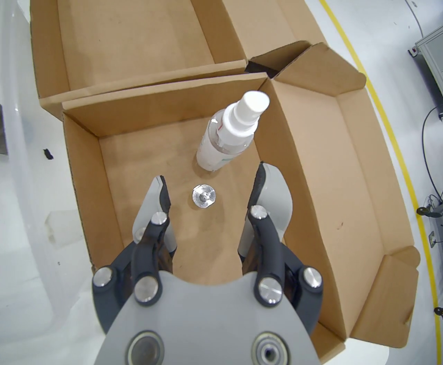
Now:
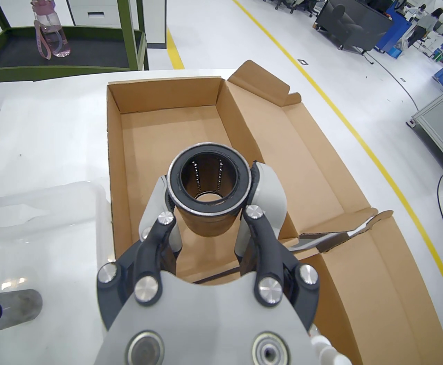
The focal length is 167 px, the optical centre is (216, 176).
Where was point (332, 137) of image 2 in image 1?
hidden
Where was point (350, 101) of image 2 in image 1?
[353, 16]
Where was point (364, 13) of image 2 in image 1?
out of view
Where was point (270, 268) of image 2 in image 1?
on the gripper
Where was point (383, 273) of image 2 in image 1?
[345, 138]
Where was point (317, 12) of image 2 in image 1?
out of view
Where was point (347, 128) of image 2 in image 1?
[345, 46]
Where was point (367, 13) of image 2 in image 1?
out of view
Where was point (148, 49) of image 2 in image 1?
out of view
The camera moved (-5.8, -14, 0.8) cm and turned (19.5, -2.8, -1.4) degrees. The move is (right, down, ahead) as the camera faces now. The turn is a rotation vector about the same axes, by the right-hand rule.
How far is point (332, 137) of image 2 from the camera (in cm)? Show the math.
Same point in image 1: hidden, so can't triangulate
Depth by eye ≈ 137.9 cm
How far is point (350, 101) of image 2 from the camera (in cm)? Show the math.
Same point in image 1: (353, 16)
Lens distortion: too large to triangulate
Depth by eye ≈ 176.5 cm
